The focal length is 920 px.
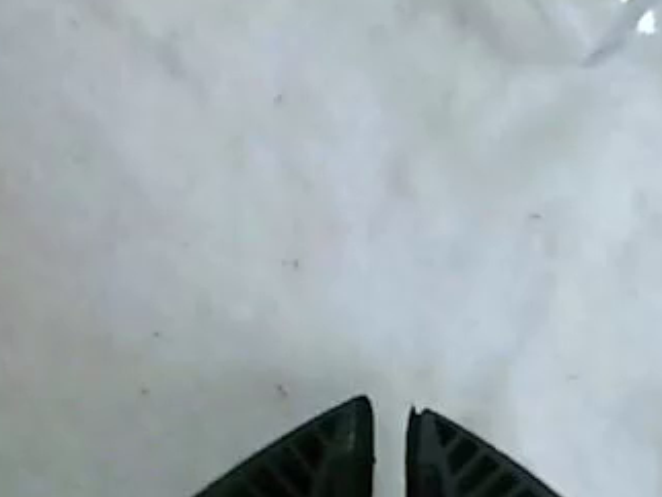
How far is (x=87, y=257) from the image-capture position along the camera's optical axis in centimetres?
18.0

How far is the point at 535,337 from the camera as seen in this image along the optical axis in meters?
0.17

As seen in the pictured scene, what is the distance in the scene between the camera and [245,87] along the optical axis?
18.5 cm

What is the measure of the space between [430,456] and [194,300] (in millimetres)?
68

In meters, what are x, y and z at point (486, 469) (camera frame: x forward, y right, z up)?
(0.120, 0.021, -0.029)

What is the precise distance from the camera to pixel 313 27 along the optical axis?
0.609 ft

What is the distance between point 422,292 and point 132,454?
0.201 ft

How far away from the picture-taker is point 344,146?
181mm

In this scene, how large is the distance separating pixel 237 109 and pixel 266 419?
60mm

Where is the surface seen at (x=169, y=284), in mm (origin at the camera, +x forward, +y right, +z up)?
(178, -30, -7)

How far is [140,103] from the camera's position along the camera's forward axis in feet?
0.61

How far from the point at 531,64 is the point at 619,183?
0.03m

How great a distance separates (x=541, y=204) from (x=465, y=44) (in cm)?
3.5

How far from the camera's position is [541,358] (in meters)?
0.17

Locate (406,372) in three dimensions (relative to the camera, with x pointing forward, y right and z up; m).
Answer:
(0.172, 0.014, -0.023)

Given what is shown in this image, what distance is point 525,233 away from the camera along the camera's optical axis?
7.01 inches

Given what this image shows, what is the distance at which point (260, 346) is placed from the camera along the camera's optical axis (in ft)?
0.57

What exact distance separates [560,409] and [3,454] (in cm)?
10.3
